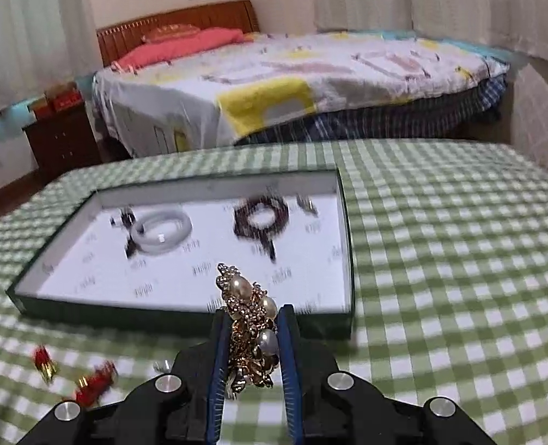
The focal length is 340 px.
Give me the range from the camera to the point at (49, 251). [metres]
Close to 0.326 m.
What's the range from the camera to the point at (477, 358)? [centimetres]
Roughly 19.0 cm.
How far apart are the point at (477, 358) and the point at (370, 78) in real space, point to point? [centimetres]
77.5 cm
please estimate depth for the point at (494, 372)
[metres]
Roughly 0.176 m.
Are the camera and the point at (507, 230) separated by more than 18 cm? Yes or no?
Yes
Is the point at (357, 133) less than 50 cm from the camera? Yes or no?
No
